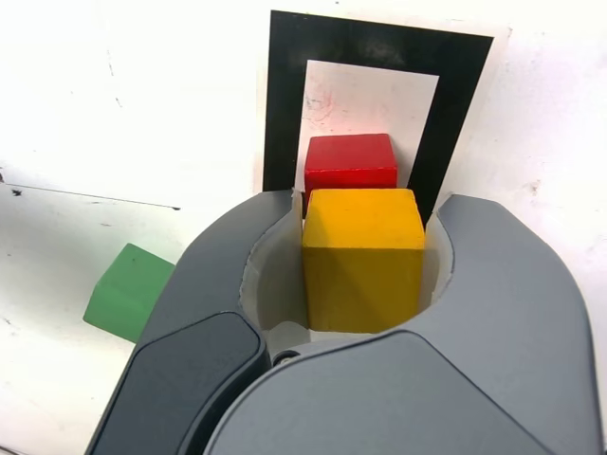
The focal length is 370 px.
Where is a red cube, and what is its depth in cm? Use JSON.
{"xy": [340, 161], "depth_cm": 16.4}
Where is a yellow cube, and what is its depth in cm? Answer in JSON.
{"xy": [363, 234], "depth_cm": 12.3}
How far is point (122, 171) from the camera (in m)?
0.21
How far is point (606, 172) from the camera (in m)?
0.19
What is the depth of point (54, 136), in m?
0.20
